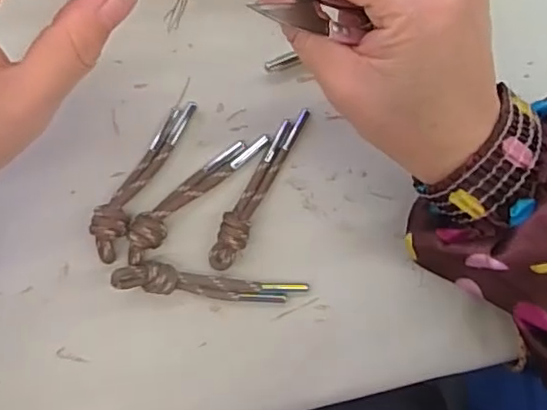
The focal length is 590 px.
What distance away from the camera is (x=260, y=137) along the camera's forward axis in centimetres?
30.3

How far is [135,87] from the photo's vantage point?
0.986ft

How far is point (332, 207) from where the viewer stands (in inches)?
12.09

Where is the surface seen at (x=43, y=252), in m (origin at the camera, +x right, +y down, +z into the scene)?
(-0.111, 0.023, 0.291)

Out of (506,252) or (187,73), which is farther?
(187,73)

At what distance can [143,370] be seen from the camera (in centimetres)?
29.1

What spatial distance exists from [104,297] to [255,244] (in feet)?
0.256

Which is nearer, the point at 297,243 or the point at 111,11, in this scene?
the point at 111,11

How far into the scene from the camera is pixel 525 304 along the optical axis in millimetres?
259

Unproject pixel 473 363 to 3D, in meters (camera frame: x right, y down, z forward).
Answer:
(0.105, 0.083, 0.303)

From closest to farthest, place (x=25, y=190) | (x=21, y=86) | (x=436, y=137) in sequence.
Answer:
1. (x=21, y=86)
2. (x=436, y=137)
3. (x=25, y=190)

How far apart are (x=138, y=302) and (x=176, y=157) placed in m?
0.075

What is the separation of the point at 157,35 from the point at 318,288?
0.152 m

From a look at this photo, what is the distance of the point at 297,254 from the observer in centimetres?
30.2

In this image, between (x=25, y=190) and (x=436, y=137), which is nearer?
(x=436, y=137)

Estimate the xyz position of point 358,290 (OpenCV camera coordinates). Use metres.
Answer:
(0.044, 0.044, 0.303)

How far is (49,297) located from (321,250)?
13.5cm

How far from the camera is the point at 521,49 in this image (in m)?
0.324

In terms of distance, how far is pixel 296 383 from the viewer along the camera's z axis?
29.2cm

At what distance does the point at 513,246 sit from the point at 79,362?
207mm

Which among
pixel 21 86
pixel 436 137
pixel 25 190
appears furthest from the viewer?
pixel 25 190

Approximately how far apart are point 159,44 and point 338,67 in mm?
117

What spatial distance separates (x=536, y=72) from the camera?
1.048ft
